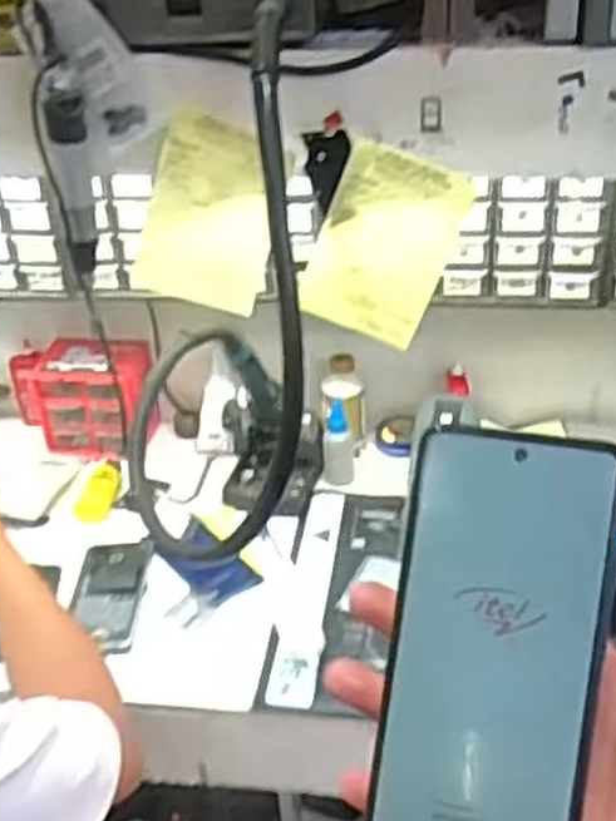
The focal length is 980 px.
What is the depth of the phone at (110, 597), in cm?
103.1
